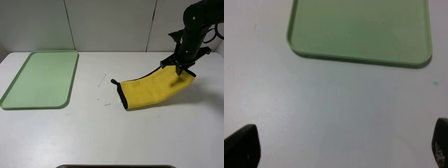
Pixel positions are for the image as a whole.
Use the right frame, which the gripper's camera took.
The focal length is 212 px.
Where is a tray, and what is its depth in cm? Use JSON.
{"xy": [360, 59], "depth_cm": 37.1}
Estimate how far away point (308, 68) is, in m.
0.368
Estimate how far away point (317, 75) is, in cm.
36.5
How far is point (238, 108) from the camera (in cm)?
33.7
